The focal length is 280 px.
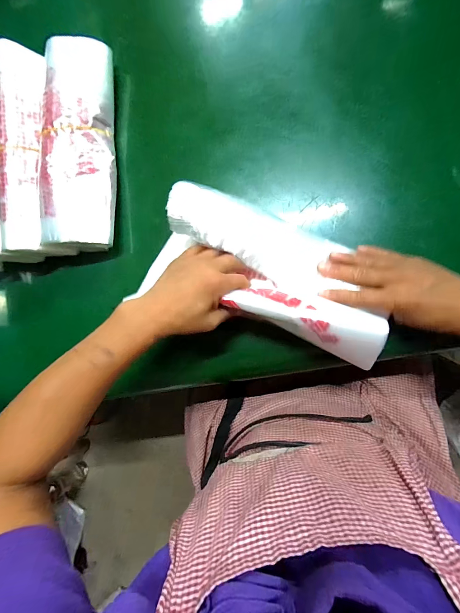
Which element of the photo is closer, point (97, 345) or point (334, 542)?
point (334, 542)

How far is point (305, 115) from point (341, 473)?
42.5cm

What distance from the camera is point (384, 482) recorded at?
23.6cm

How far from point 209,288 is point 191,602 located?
0.23 metres

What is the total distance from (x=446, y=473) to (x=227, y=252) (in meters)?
0.41

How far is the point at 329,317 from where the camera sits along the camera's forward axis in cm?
27.1

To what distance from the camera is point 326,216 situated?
361 mm

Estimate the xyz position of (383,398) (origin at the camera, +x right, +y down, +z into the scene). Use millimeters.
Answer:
(237, 142, 430)

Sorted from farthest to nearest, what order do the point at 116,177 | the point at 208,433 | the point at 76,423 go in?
the point at 208,433 > the point at 116,177 > the point at 76,423

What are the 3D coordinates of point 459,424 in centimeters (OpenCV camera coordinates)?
(71.9, 36.8, 87.4)

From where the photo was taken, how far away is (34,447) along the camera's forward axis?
22.9 centimetres

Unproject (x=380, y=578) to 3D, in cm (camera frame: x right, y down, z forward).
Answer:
(9.7, 17.5, 18.0)

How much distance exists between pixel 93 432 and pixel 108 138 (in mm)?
1081

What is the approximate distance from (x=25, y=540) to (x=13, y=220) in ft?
1.25

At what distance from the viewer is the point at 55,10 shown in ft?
1.98

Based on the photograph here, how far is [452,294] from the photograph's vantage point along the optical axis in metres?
0.27

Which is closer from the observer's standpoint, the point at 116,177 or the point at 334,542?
the point at 334,542

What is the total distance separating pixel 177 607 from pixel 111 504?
1.15 metres

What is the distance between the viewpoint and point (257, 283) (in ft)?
1.11

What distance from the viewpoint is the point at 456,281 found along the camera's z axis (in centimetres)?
27.6

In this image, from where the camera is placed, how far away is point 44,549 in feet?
0.65

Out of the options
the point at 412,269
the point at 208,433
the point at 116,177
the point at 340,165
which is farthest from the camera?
the point at 208,433
